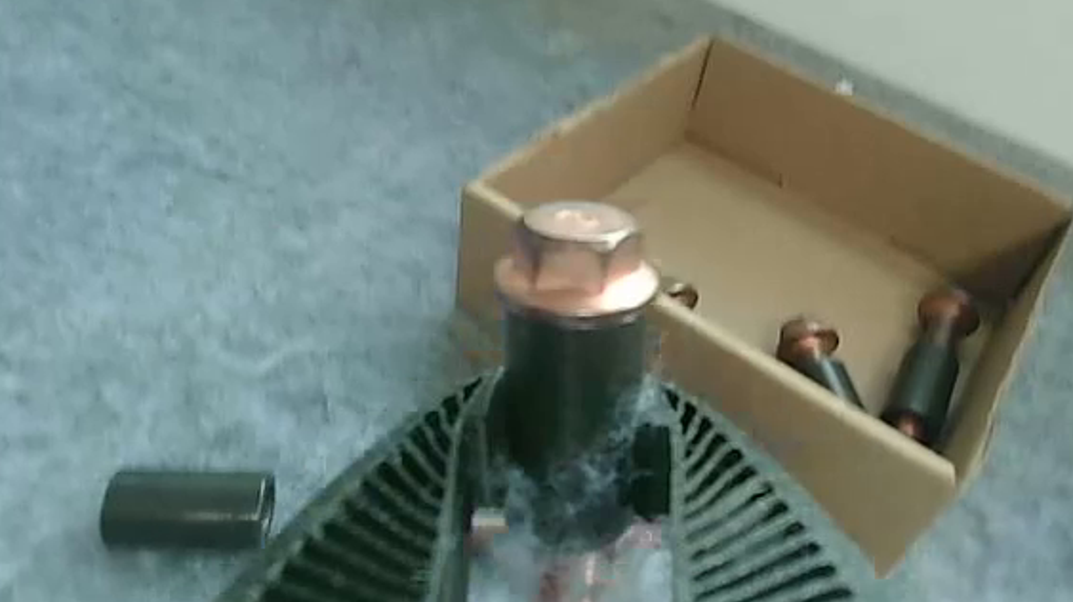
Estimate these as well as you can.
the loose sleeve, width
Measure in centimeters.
1.8 cm
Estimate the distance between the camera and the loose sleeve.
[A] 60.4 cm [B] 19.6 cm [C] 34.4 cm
B
